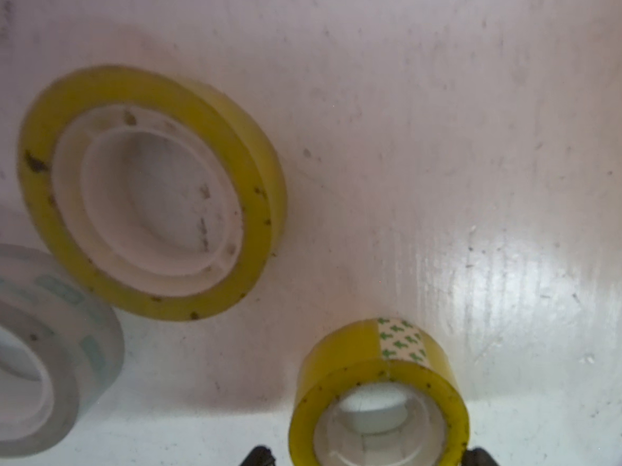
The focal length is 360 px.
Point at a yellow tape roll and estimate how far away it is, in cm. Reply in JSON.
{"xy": [111, 112], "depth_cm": 6.4}
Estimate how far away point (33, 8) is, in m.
0.071
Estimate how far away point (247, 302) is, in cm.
9.6
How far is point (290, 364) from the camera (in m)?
0.104
